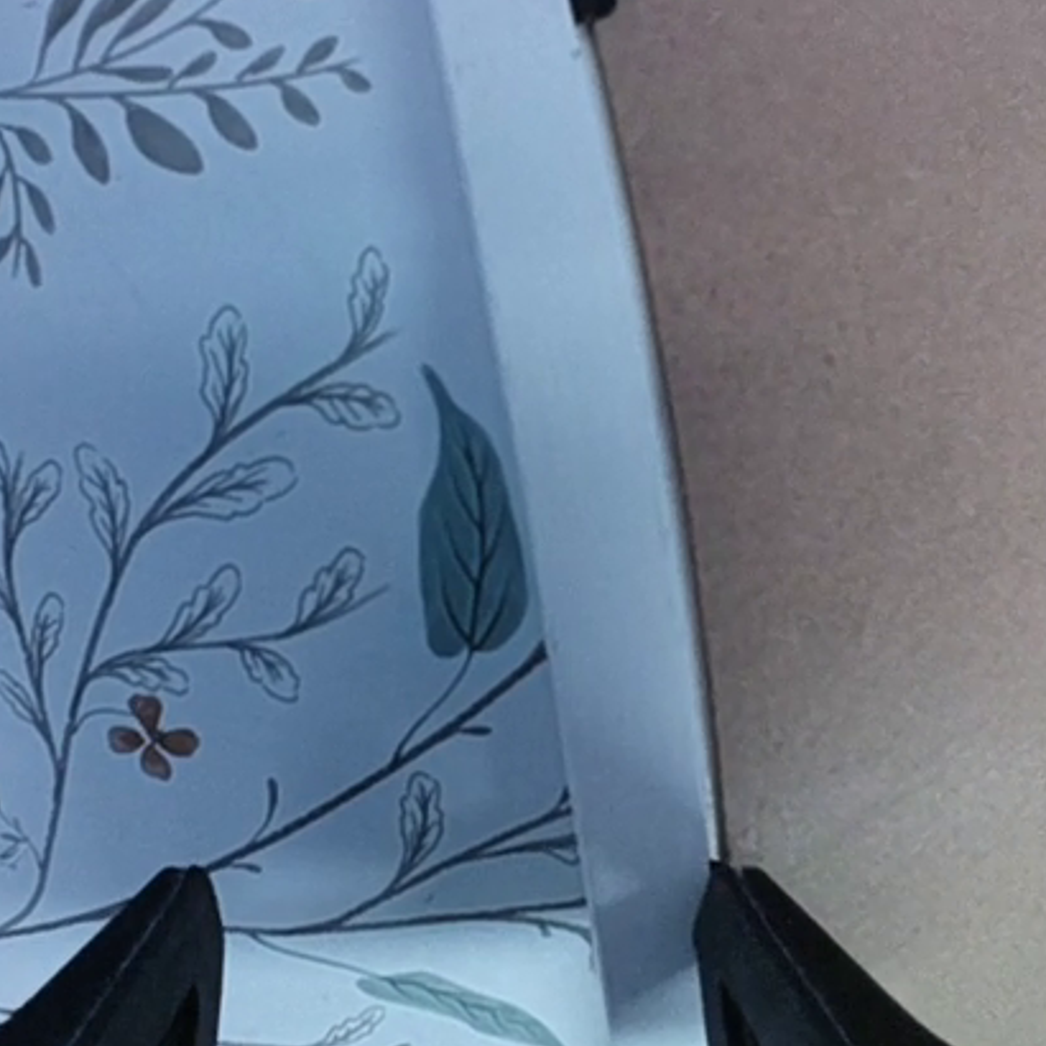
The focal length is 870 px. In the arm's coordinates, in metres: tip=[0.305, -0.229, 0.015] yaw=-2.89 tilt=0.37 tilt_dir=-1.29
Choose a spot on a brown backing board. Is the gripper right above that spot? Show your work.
Brown backing board: at (952, 141)
Spot straight below the gripper: (463, 852)
Gap right in the picture: about 0.067 m
Gap up in the picture: about 0.096 m
Picture right, in the arm's axes = (cos(yaw), sin(yaw)) = (cos(-2.89), sin(-2.89)) = (-0.969, -0.249)
Picture up, in the arm's axes = (-sin(yaw), cos(yaw)) = (0.249, -0.969)
Move = gap right * picture right + gap up * picture up = 0.067 * (-0.969, -0.249) + 0.096 * (0.249, -0.969) = (-0.041, -0.110) m
Target = tip + move = (0.305, -0.229) + (-0.041, -0.110) = (0.264, -0.339) m
Length of the move = sqrt((-0.041)^2 + (-0.110)^2) = 0.117 m
Lined up (within 0.02 m)? 0.117 >= 0.02, so no
